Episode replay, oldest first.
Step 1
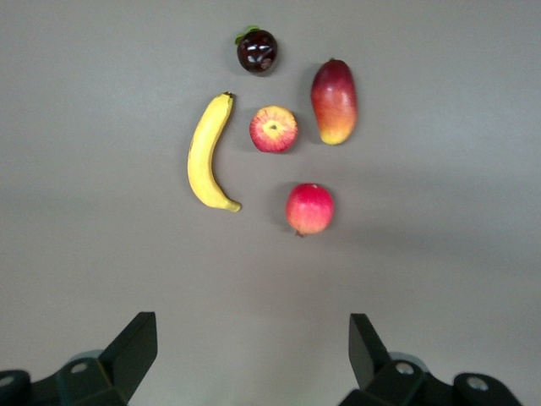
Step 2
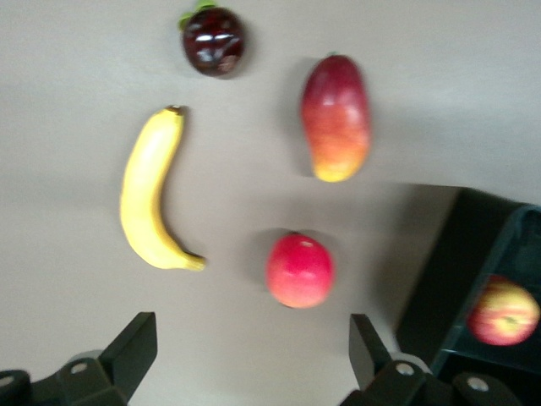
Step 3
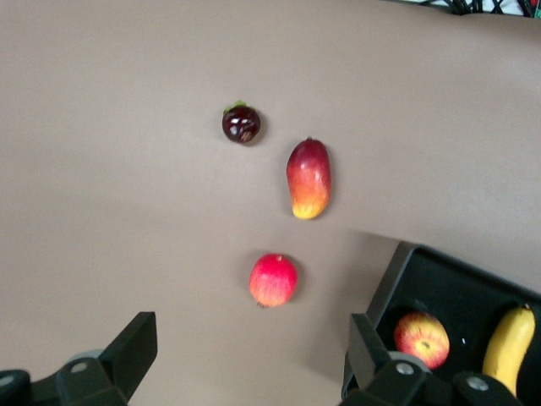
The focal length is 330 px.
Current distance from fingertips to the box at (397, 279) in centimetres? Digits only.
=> 31.5
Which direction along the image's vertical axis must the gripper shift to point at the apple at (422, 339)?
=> down
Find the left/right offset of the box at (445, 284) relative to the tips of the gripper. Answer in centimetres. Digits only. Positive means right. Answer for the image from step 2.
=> 20.1
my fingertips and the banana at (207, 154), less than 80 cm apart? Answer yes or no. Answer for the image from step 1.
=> yes
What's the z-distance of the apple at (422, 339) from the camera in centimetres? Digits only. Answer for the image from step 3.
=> 45.7
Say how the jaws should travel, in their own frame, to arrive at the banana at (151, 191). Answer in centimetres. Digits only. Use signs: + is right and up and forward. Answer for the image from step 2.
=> (-12.1, 6.2, 19.1)
